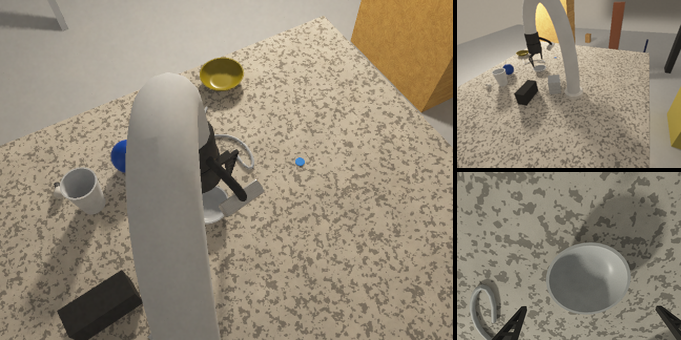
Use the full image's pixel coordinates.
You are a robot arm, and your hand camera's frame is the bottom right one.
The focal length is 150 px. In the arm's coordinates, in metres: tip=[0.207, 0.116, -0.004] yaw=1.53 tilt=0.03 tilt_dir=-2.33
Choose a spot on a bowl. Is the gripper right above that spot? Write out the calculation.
Bowl: pixel (588, 278)
Spot straight below the gripper: (585, 275)
Gap right in the image ~ 0.003 m
Gap up in the image ~ -0.004 m
Image right, in the arm's axes = (cos(yaw), sin(yaw)) = (cos(1.53), sin(1.53)) = (0.041, 0.999)
Image up, in the arm's axes = (-sin(yaw), cos(yaw)) = (-0.999, 0.041)
Move = gap right * image right + gap up * image up = 0.003 * (0.041, 0.999) + (-0.004) * (-0.999, 0.041) = (0.004, 0.003) m
Target = tip + move = (0.207, 0.116) + (0.004, 0.003) = (0.211, 0.119) m
Distance to move = sqrt(0.004**2 + 0.003**2) = 0.005 m
Lined up (within 0.02 m)? 0.005 < 0.02, so yes
